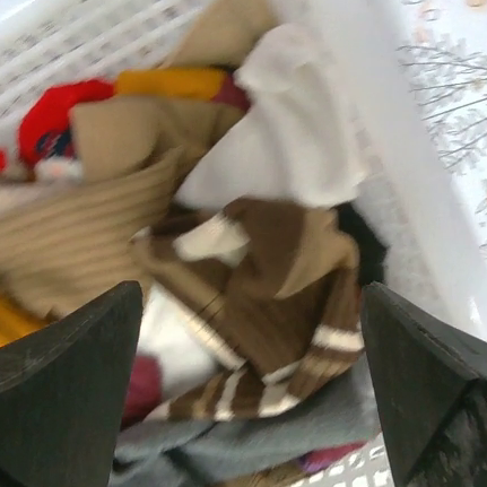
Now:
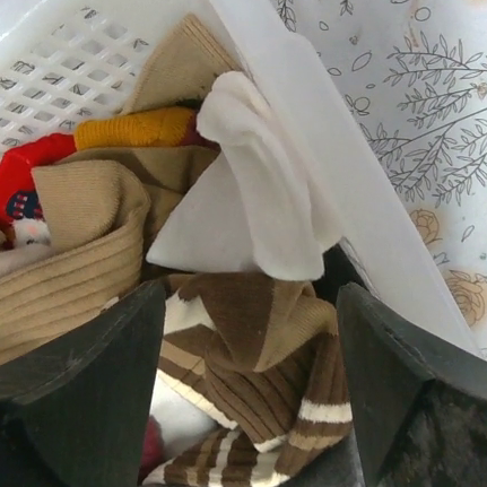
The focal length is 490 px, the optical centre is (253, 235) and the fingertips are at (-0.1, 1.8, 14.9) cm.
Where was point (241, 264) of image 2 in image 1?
[275, 196]
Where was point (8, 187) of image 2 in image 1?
[43, 123]
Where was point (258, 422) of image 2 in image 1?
[271, 350]
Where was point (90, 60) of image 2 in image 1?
[149, 8]
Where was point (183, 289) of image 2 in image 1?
[225, 211]
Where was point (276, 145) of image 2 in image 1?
[329, 85]
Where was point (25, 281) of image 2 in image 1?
[54, 210]
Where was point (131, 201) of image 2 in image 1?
[167, 142]
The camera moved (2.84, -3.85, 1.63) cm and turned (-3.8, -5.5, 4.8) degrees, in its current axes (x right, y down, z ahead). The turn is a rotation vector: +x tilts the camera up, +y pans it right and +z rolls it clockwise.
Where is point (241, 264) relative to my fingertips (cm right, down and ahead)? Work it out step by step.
In image 1: (275, 196)
Lens distortion: small
Without the rotation = (275, 196) rotated by (3.8, 5.5, -4.8) degrees = (318, 159)
Disparity in y = 159 − 264 = -105 px
Pixels from centre = 159 − 235 = -76 px
Depth = (focal length × move down − pixels from centre × move ahead) ÷ disparity = (490 × (-3.85) − (-76) × 1.63) ÷ (-105) = (-1886.5 − (-123.88)) ÷ (-105) = -1762.62 ÷ (-105) = 16.8 cm
Right of the camera = (x − centre x) × depth ÷ focal length = (241 − 253) × 16.8 ÷ 490 = -0.4 cm
Down from the camera = (y − centre y) × depth ÷ focal length = (264 − 235) × 16.8 ÷ 490 = 1.0 cm
From the fingertips = (right, down, depth) − fingertips = (-0.4, 1.0, 16.8) − (-0.1, 1.8, 14.9) = (-0.3, -0.8, 1.9) cm
Would closing now pinch that exact spot? no
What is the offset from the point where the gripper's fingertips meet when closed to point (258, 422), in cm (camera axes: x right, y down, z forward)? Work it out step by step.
In image 1: (271, 350)
Lens distortion: small
Without the rotation = (271, 350) rotated by (3.8, 5.5, -4.8) degrees = (326, 313)
Disparity in y = 313 − 422 = -109 px
Pixels from centre = 313 − 235 = 78 px
Depth = (focal length × move down − pixels from centre × move ahead) ÷ disparity = (490 × (-3.85) − 78 × 1.63) ÷ (-109) = (-1886.5 − 127.14) ÷ (-109) = -2013.64 ÷ (-109) = 18.5 cm
Right of the camera = (x − centre x) × depth ÷ focal length = (258 − 253) × 18.5 ÷ 490 = 0.2 cm
Down from the camera = (y − centre y) × depth ÷ focal length = (422 − 235) × 18.5 ÷ 490 = 7.1 cm
From the fingertips = (right, down, depth) − fingertips = (0.2, 7.1, 18.5) − (-0.1, 1.8, 14.9) = (0.3, 5.3, 3.6) cm
Would closing now pinch that exact spot? no
